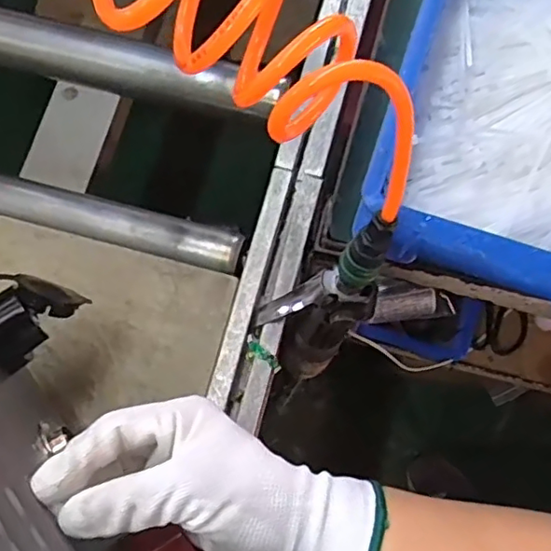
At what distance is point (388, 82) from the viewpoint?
259 millimetres

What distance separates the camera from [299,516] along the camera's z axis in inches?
10.93

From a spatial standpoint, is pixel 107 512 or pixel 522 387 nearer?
pixel 107 512

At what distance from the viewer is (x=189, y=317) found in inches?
17.07

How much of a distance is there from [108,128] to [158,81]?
0.254 metres

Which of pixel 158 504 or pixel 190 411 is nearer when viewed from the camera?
pixel 158 504

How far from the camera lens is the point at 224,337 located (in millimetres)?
428

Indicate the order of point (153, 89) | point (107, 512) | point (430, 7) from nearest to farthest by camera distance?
1. point (107, 512)
2. point (430, 7)
3. point (153, 89)

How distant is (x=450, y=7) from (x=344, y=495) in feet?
1.165

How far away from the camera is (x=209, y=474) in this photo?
0.893 feet

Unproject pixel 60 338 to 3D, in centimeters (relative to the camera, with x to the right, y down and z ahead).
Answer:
(-15.5, 4.7, 42.7)

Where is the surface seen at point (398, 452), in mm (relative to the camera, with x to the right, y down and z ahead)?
(244, 353, 1142)

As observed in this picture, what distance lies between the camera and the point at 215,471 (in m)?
0.275

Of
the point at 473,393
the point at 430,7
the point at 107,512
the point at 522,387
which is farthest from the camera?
the point at 473,393

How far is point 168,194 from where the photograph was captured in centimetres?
125.9

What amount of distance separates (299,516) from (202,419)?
0.068 metres

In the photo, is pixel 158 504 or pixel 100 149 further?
pixel 100 149

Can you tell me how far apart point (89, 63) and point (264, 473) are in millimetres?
399

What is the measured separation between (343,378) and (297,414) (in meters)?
0.113

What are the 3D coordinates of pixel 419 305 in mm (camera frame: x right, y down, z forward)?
(175, 38, 710)

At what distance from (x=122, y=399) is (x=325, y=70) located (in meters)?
0.270

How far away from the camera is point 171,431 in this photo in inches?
11.43

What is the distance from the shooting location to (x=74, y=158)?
734mm
